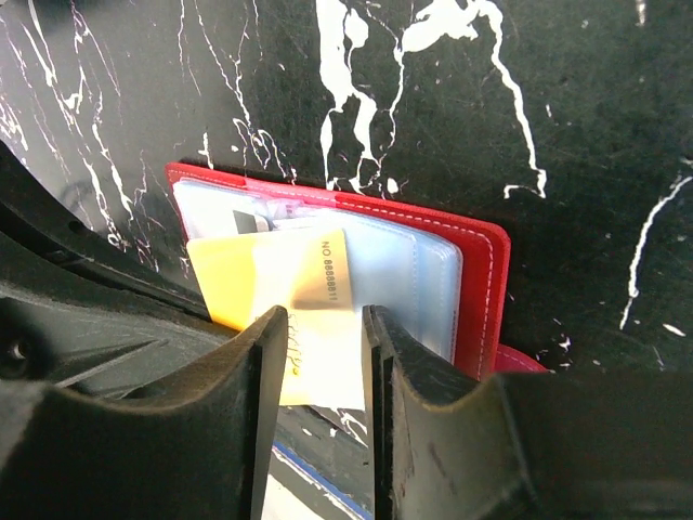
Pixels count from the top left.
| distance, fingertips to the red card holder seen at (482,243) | 0.061 meters |
